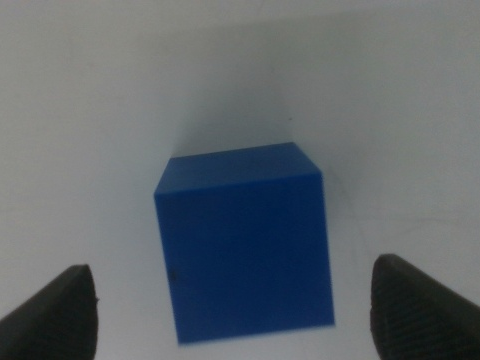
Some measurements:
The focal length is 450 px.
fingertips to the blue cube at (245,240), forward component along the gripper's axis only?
1.9 cm
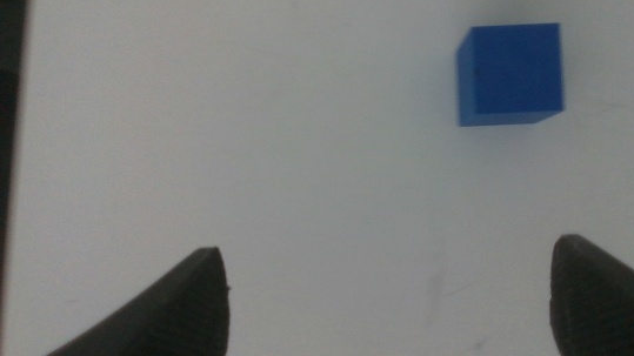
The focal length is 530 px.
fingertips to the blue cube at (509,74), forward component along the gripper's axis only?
18.4 cm
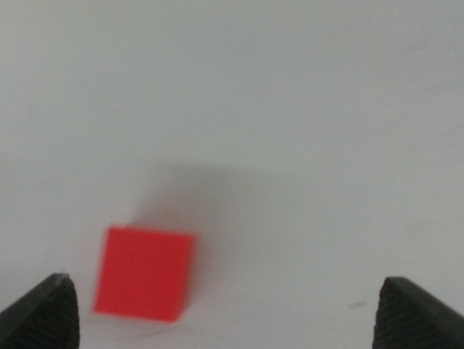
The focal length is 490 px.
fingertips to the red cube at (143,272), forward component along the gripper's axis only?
12.7 cm
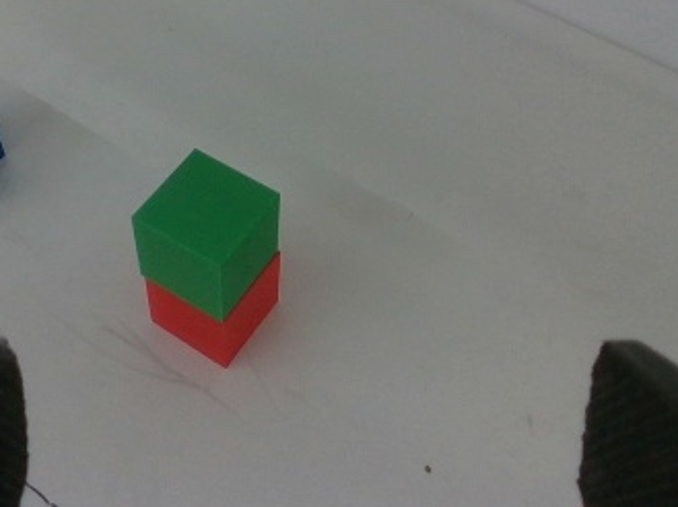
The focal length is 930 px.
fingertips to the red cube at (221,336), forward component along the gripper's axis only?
30.4 cm
